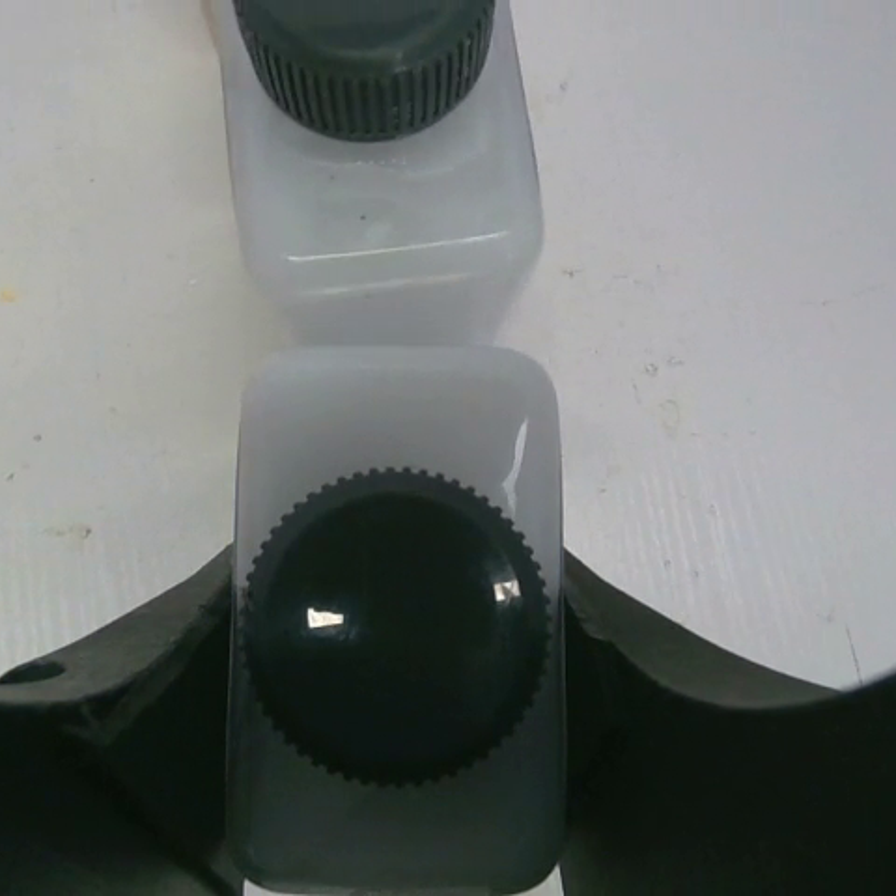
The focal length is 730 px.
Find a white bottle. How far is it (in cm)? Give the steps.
Location: (379, 234)
Edge pixels: (234, 186), (530, 147)
Apparent size = √((530 - 234)² + (186 - 147)²) = 299 px
Physical size ≈ 4.5 cm
Distance = focal length × physical size / apparent size = 730 × 4.5 / 299 = 11.0 cm
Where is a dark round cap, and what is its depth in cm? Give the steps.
Location: (363, 70)
Edge pixels: (256, 70), (480, 70)
Apparent size = 480 - 256 = 224 px
Physical size ≈ 3.1 cm
Distance = focal length × physical size / apparent size = 730 × 3.1 / 224 = 10.1 cm
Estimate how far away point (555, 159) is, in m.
0.279
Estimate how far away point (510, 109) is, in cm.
10.9
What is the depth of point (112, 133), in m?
0.280
